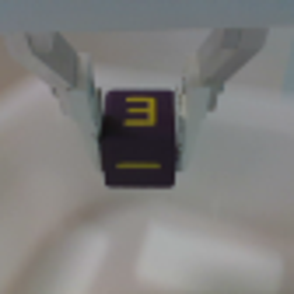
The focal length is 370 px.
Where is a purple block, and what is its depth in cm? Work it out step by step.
Location: (141, 141)
Opposite edges: (103, 140), (173, 140)
Span in the image = 173 - 103 = 70 px
True span ≈ 3.2 cm
Distance from the camera = focal length * true span / span in the image = 370 * 3.2 / 70 = 16.9 cm
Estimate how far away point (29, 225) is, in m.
0.243
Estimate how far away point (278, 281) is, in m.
0.238
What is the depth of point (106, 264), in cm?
24.6
